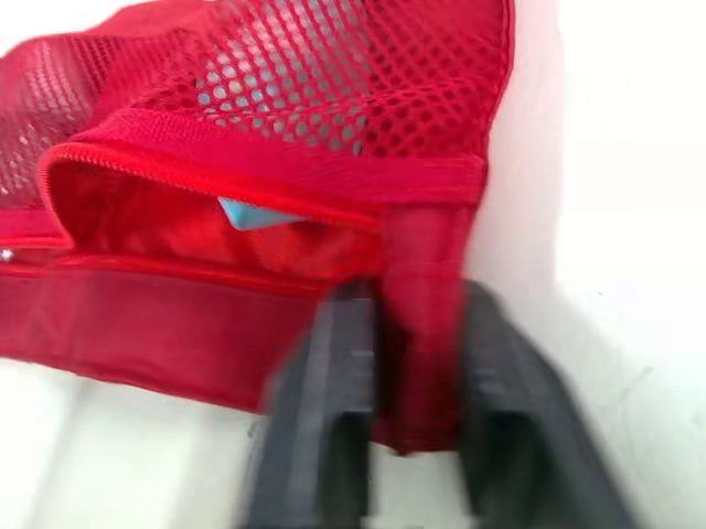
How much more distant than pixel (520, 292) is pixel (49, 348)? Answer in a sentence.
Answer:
Depth difference is 3.1 cm.
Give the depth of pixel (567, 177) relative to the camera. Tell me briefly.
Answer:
10.1 cm.
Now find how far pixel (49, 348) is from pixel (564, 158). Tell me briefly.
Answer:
Estimated: 15.2 cm.
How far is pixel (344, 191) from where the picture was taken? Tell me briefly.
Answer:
About 9.0 cm from the camera.
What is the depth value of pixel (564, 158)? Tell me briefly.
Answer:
About 10.3 cm.
